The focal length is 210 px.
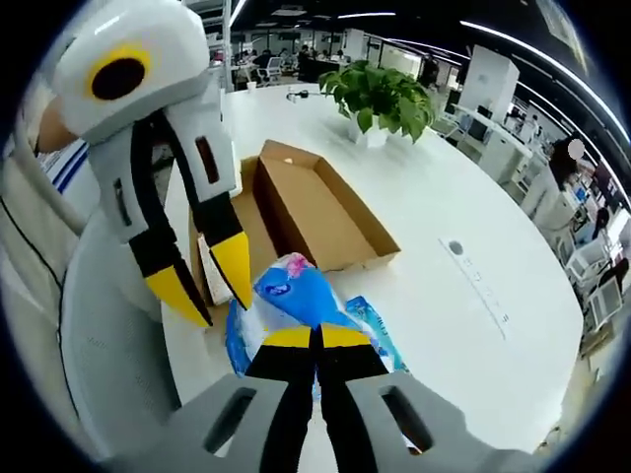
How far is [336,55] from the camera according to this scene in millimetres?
4052

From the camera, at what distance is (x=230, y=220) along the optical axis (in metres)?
0.10

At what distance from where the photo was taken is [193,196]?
92 mm

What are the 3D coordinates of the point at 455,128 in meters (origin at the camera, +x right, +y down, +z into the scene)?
(1.844, -1.395, 2.059)

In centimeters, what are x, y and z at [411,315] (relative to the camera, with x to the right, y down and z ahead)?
(15.7, 13.7, 29.8)

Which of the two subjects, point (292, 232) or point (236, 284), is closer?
point (236, 284)

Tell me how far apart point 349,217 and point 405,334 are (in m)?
0.24

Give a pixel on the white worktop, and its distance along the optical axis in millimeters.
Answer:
(462,246), 398 millimeters

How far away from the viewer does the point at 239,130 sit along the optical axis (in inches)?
27.68

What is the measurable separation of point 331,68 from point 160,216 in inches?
120.69

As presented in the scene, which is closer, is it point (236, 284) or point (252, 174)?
point (236, 284)

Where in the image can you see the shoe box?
(296, 212)

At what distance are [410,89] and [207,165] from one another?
61.1 cm

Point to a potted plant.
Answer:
[381,99]

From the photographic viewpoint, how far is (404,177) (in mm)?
550

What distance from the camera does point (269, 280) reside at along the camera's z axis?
145 millimetres

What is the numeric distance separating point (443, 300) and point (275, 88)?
1639 mm

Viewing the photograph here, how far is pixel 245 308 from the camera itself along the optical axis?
4.65 inches

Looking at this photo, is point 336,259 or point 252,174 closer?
point 336,259

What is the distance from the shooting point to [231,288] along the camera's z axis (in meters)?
0.11
